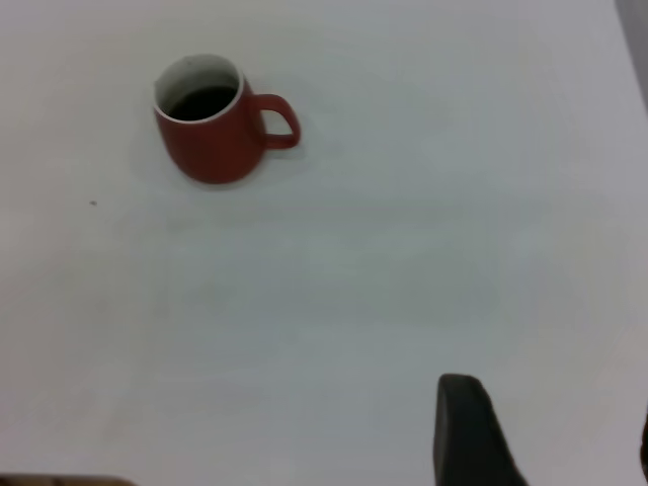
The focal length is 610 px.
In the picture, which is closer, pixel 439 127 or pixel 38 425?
pixel 38 425

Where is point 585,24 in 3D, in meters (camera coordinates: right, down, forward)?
(0.246, -0.206, 0.572)

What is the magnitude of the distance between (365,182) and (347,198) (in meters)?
0.02

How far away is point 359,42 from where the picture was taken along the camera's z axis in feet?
1.90

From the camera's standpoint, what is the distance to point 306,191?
506 millimetres

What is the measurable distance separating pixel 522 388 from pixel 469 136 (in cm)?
21.5

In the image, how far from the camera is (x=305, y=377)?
0.43 metres

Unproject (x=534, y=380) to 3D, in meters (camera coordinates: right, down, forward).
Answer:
(0.147, 0.090, 0.422)

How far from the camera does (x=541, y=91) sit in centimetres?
53.8

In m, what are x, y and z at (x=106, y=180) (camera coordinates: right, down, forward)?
(-0.178, -0.057, 0.523)

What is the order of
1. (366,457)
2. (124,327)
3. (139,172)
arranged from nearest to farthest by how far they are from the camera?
(366,457) → (124,327) → (139,172)

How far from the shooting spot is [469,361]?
0.43 metres

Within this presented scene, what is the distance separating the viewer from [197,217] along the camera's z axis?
50.1cm

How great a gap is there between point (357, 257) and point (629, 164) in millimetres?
232

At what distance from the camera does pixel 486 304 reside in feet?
1.48

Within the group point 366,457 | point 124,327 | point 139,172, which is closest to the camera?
point 366,457

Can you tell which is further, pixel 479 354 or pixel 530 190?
pixel 530 190

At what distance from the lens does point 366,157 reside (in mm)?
518

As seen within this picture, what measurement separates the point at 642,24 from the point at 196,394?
522 millimetres

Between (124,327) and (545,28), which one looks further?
(545,28)

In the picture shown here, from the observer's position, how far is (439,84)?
0.55 meters

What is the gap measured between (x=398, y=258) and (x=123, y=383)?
0.726 ft

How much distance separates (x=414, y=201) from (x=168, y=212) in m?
0.20
